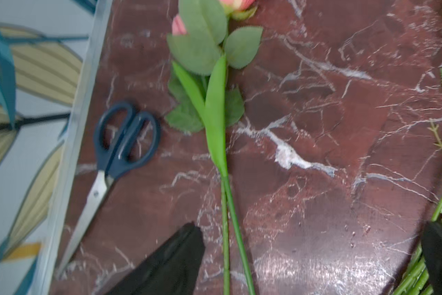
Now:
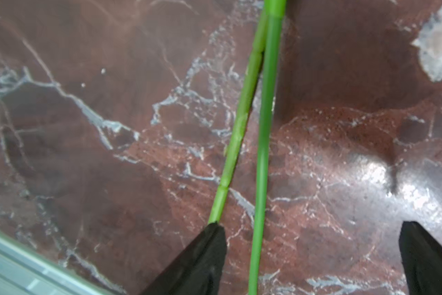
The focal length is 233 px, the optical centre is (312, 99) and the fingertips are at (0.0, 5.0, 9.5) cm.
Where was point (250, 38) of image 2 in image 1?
[220, 190]
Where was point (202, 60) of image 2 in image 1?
[202, 209]
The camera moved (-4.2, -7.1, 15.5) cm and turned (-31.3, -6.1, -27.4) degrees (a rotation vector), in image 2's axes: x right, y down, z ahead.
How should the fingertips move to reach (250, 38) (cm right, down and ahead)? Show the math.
Match in image 1: (220, 190)
Lens distortion: small, but non-square pixels can throw off triangulation
Depth by eye ~ 9.4 cm
Right of the camera ~ -2.5 cm
Down from the camera ~ -2.3 cm
Offset = (right, down, depth) - fingertips = (-2.5, -2.3, 9.4) - (0.0, 5.0, 9.5) = (-2.5, -7.3, -0.1) cm
If I closed now, would that point be between the fingertips? no
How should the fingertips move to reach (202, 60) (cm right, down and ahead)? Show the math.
Match in image 1: (202, 209)
Lens distortion: small, but non-square pixels can throw off triangulation
Depth by eye ~ 10.1 cm
Right of the camera = (x - centre x) * depth / focal length = (202 - 312) * 10.1 / 233 = -4.8 cm
Down from the camera = (y - centre y) * depth / focal length = (60 - 99) * 10.1 / 233 = -1.7 cm
Offset = (right, down, depth) - fingertips = (-4.8, -1.7, 10.1) - (0.0, 5.0, 9.5) = (-4.8, -6.7, 0.6) cm
If I closed now, would that point be between the fingertips? no
